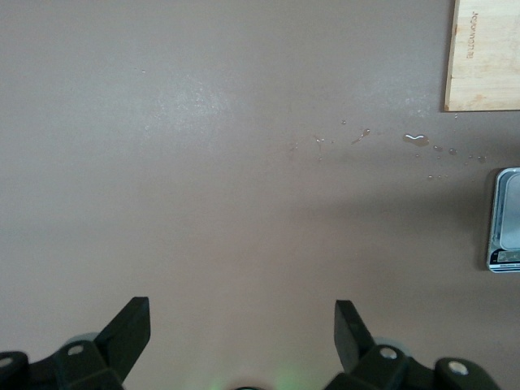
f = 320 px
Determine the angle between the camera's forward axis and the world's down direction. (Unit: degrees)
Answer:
approximately 12 degrees
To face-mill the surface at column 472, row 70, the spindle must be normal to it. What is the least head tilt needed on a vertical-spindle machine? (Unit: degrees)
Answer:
approximately 1 degree
